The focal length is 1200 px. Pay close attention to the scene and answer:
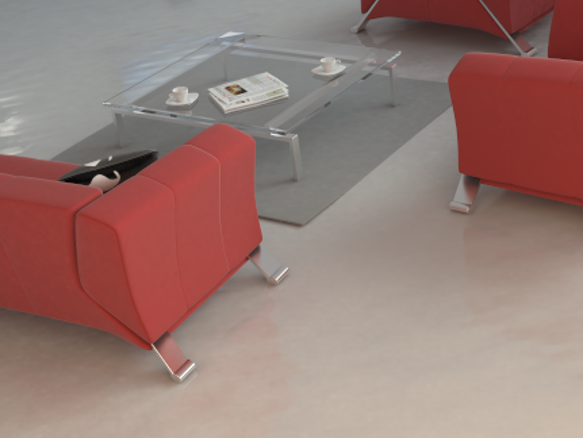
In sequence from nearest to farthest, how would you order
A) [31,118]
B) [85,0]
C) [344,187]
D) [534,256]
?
[534,256]
[344,187]
[31,118]
[85,0]

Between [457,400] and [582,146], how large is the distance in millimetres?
1328

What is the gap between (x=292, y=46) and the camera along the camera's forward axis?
6630 millimetres

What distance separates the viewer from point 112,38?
8.08 meters

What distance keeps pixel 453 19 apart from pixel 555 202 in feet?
6.70

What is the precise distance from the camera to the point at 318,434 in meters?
4.06

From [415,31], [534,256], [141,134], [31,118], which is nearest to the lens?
[534,256]

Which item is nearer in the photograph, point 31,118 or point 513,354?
point 513,354

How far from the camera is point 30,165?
536 cm

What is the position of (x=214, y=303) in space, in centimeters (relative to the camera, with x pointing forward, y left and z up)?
(489, 31, -34)

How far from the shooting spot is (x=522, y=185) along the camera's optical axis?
203 inches

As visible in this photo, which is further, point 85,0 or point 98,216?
point 85,0

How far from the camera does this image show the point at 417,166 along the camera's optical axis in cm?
576

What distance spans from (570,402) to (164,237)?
1.54 m

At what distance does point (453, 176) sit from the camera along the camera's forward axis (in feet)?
18.5

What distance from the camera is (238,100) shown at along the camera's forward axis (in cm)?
594

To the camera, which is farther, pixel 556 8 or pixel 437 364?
pixel 556 8

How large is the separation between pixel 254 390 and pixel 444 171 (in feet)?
5.96

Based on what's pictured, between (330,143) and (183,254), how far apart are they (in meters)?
1.78

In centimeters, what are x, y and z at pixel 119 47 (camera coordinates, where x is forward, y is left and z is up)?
(789, 113, 113)

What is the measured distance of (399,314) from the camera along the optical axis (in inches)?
183

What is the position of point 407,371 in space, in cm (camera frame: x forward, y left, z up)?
(431, -42, -54)

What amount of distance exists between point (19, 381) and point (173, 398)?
64cm
